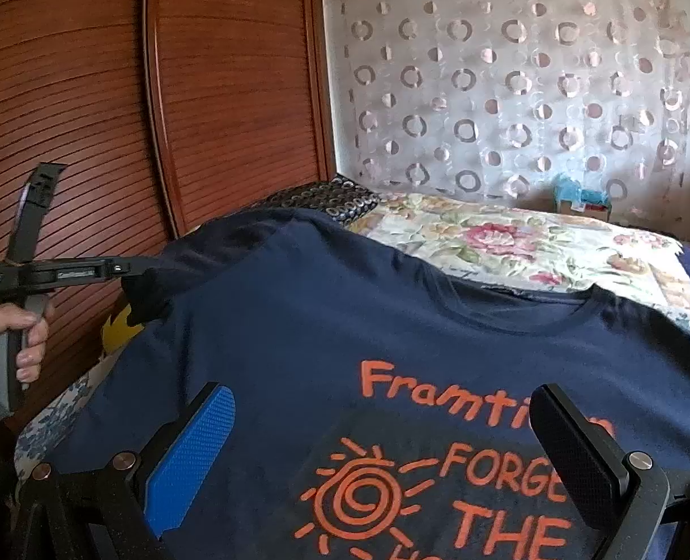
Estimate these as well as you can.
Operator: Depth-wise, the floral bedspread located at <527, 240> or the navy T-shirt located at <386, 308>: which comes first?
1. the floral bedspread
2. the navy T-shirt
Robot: 2. the navy T-shirt
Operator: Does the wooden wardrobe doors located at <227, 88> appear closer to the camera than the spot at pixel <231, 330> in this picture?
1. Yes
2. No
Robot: 2. No
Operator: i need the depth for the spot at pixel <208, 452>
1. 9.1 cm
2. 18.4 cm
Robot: 1. 9.1 cm
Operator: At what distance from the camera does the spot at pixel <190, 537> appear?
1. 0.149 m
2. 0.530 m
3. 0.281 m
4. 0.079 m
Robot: 1. 0.149 m
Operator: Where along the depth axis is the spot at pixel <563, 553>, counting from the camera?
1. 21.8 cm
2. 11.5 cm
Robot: 2. 11.5 cm
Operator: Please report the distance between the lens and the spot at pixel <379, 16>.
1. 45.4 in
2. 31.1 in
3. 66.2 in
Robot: 3. 66.2 in
